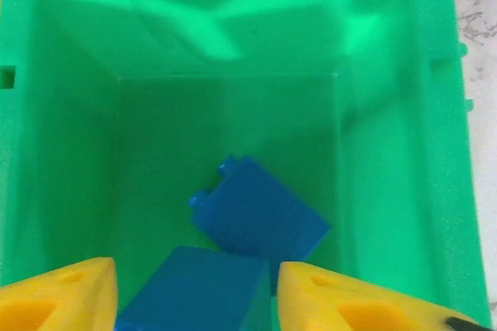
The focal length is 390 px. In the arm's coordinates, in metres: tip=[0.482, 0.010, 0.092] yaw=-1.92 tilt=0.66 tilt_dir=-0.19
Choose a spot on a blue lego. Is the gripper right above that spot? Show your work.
Blue lego: pixel (196, 306)
Where the gripper would land: (204, 273)
Error right in the image: about -0.002 m
Error up in the image: about -0.007 m
Image right, in the arm's axes = (cos(yaw), sin(yaw)) = (cos(-1.92), sin(-1.92)) = (-0.342, -0.940)
Image up, in the arm's axes = (-sin(yaw), cos(yaw)) = (0.940, -0.342)
Move = error right * image right + error up * image up = -0.002 * (-0.342, -0.940) + (-0.007) * (0.940, -0.342) = (-0.006, 0.004) m
Goal = tip + move = (0.482, 0.010) + (-0.006, 0.004) = (0.476, 0.014) m
Length of the move = sqrt((-0.006)^2 + 0.004^2) = 0.007 m
Lined up (within 0.02 m)? 0.007 < 0.02, so yes
